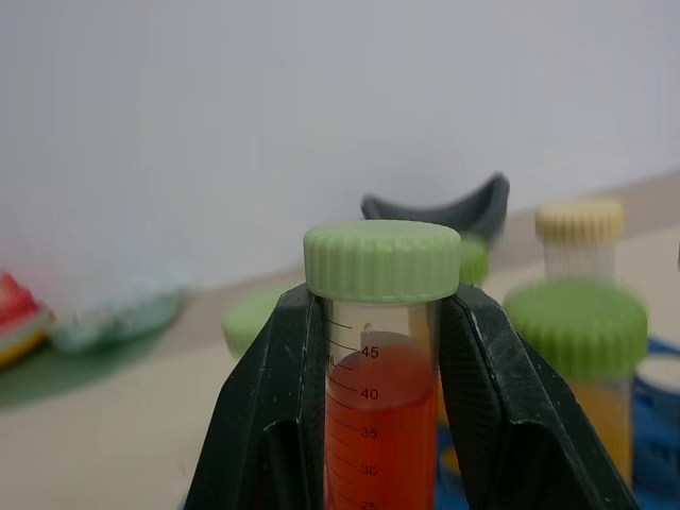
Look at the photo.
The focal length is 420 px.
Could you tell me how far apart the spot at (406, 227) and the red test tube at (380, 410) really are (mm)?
around 38 millimeters
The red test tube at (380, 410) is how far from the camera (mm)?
around 87 millimeters
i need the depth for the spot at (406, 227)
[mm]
around 87 millimeters
